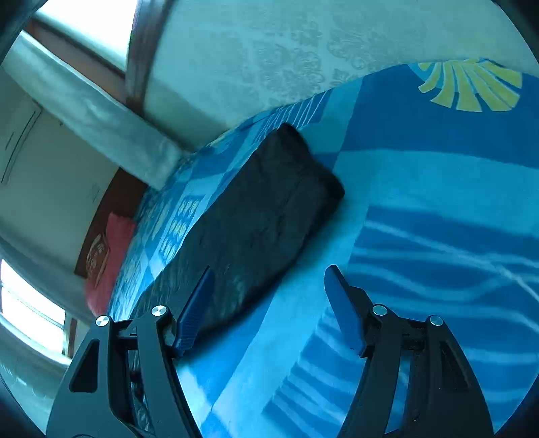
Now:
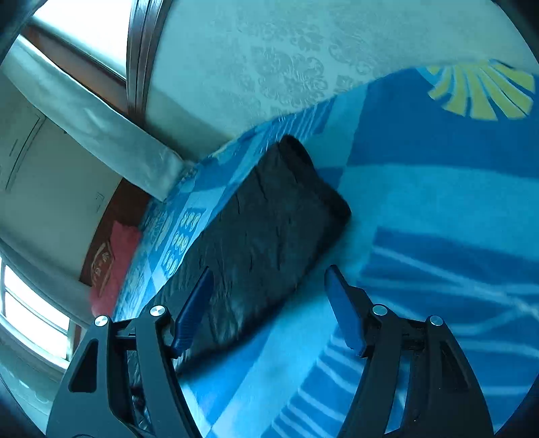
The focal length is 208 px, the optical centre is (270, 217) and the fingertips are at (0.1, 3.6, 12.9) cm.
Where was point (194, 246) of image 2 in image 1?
[193, 231]
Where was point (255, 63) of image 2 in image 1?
[255, 56]
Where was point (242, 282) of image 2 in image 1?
[242, 258]
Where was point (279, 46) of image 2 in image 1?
[279, 41]
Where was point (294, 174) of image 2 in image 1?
[292, 157]
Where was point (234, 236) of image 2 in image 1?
[235, 216]
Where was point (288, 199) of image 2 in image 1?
[286, 179]
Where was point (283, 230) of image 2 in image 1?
[282, 207]
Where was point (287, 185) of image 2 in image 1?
[285, 167]
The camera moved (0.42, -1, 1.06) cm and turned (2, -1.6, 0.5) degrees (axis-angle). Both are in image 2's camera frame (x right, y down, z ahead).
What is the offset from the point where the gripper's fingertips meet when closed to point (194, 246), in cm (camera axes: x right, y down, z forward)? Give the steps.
Same point in image 1: (193, 231)
Lens distortion: small
Without the rotation = (193, 231) rotated by (-2, 1.6, -0.5) degrees = (199, 239)
Shift in y = 239 - 246 = -7 px, too small to triangulate
Depth by eye: about 24.5 cm
Right of the camera: about -9.5 cm
Down from the camera: about 3.6 cm
From the fingertips = (right, down, depth) - fingertips = (-9.5, 3.6, 24.5) - (0.1, 3.6, 12.9) = (-9.6, 0.0, 11.6) cm
Would the fingertips close on that exact spot? no
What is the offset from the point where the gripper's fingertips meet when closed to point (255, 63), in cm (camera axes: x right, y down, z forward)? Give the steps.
Same point in image 1: (255, 56)
Lens distortion: too large to triangulate
Depth by eye: about 22.1 cm
Right of the camera: about -2.0 cm
Down from the camera: about -20.6 cm
From the fingertips = (right, down, depth) - fingertips = (-2.0, -20.6, 22.1) - (0.1, 3.6, 12.9) = (-2.1, -24.2, 9.2) cm
Would the fingertips close on that exact spot? no
